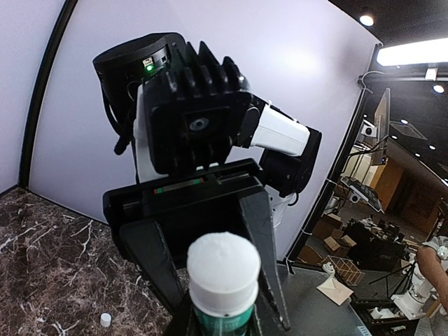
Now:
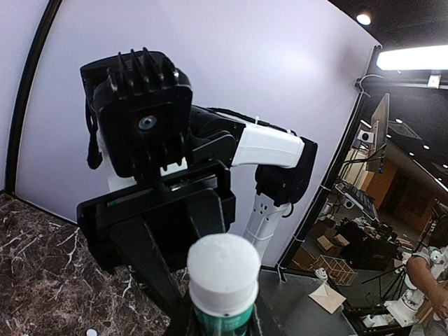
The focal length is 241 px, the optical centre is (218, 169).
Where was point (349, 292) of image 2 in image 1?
[356, 291]
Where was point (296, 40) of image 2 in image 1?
[300, 40]
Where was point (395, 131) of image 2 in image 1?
[400, 132]
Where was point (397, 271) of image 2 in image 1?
[404, 271]
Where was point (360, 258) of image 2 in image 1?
[367, 259]
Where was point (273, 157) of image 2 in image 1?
[281, 142]
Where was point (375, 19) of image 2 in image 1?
[378, 20]
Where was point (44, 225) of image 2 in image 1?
[58, 217]
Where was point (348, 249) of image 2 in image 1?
[355, 250]
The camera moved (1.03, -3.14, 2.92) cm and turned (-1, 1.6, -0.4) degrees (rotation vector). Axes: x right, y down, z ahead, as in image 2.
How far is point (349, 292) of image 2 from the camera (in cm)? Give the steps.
Match in image 1: (356, 291)
Lens distortion: too large to triangulate
Depth ≈ 229.1 cm
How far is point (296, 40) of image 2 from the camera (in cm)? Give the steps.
Match in image 1: (300, 40)
Lens distortion: too large to triangulate
Depth ≈ 61.4 cm
